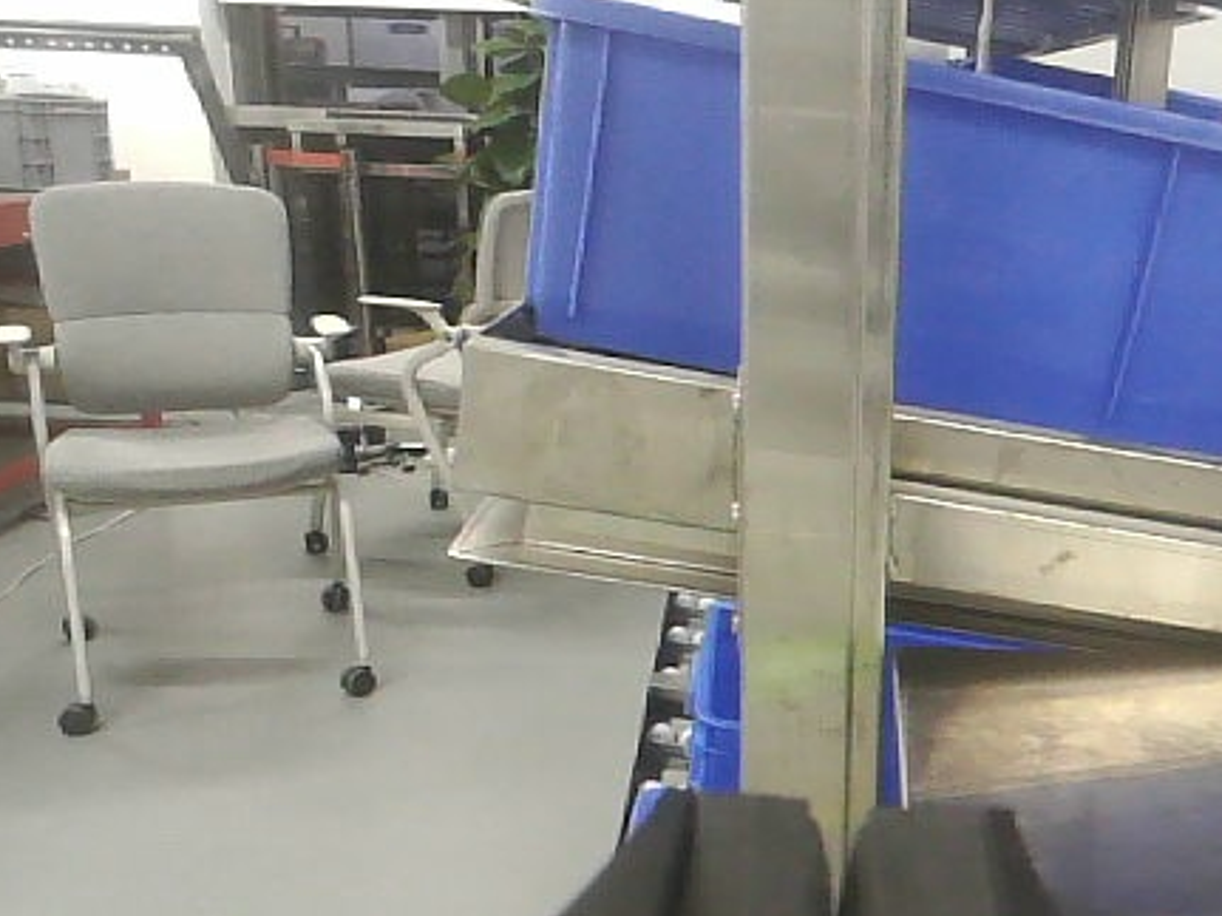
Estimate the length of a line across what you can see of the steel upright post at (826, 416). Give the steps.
Actual span ≈ 6.5 cm
Opposite edges: (738, 415), (888, 417)
Span in the image = √((888 - 738)² + (417 - 415)²) = 150 px
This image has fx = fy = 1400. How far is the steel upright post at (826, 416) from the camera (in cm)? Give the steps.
Distance = focal length · actual span / span in the image = 1400 · 6.5 / 150 = 60.7 cm
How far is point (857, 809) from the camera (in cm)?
59.1
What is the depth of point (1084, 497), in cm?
65.3
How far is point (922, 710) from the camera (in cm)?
56.8
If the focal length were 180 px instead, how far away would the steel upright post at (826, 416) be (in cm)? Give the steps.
Distance = focal length · actual span / span in the image = 180 · 6.5 / 150 = 7.8 cm
